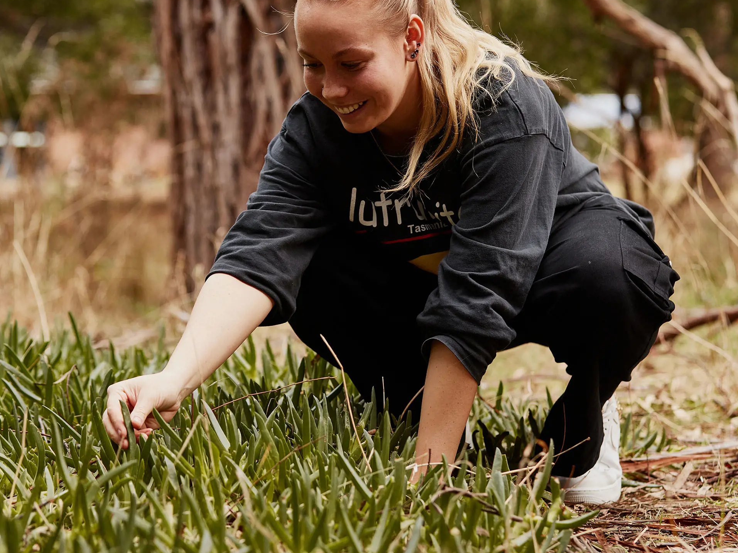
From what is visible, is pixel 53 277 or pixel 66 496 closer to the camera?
pixel 66 496

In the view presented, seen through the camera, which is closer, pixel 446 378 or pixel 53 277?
pixel 446 378

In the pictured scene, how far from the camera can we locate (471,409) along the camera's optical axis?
213 centimetres

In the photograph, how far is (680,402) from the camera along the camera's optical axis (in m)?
3.21

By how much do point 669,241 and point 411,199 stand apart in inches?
104

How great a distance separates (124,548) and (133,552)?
107mm

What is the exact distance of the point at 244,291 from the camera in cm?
211

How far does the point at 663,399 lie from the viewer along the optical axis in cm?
328

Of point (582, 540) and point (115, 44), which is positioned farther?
point (115, 44)

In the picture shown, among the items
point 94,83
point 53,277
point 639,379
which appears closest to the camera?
point 639,379

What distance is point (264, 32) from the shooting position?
3.74m

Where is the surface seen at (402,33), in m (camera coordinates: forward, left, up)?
(2.02, -0.07, 0.49)

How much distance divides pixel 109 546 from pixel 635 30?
3401mm

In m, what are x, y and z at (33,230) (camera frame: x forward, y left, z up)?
(4.23, 1.43, 0.20)

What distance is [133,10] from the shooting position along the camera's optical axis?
324 inches

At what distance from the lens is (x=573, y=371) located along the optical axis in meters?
2.15

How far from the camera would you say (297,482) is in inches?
71.0

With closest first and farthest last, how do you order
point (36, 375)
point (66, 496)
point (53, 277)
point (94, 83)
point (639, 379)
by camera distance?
point (66, 496)
point (36, 375)
point (639, 379)
point (53, 277)
point (94, 83)

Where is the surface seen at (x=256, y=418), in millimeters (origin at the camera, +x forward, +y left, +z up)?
(2144, 241, -305)

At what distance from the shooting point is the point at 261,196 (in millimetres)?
2265

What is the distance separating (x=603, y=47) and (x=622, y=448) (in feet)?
19.2

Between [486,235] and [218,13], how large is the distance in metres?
2.84

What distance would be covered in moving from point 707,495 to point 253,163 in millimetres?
2741
